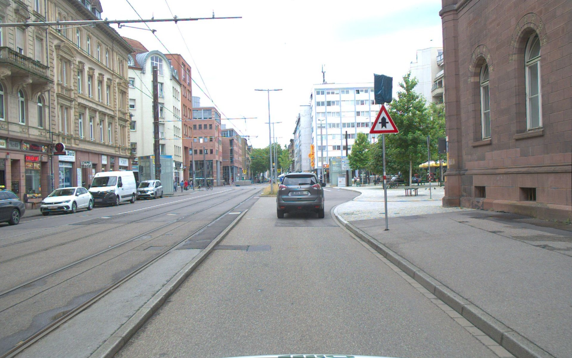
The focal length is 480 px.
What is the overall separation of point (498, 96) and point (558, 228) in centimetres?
598

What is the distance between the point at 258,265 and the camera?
844cm

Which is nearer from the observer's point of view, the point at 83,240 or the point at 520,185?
the point at 83,240

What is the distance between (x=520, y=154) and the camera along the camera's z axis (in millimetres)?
13944

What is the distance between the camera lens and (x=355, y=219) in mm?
16495

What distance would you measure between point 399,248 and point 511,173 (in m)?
6.53

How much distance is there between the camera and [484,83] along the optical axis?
16.9 m

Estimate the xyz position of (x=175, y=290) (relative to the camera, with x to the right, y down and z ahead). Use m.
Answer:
(-1.56, 1.48, 6.54)

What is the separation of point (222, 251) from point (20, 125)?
26499mm

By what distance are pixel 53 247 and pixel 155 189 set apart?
114 ft

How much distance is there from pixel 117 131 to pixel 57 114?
43.4 feet

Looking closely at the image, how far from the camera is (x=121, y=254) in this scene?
9.94 metres

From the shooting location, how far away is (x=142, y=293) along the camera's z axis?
6.12m

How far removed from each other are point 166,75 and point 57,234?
6252cm

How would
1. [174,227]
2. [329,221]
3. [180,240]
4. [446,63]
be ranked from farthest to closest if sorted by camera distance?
[446,63], [329,221], [174,227], [180,240]

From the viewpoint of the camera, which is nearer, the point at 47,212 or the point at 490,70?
the point at 490,70

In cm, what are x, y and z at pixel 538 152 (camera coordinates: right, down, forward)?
(669, -62, 1297)

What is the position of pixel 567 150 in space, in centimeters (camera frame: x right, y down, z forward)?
(673, -59, 1168)

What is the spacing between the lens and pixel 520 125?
14.0 m

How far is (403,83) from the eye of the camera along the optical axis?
107ft

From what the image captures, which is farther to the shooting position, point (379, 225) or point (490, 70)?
point (490, 70)

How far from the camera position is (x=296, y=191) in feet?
56.9

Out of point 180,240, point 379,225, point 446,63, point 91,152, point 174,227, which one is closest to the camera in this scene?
point 180,240
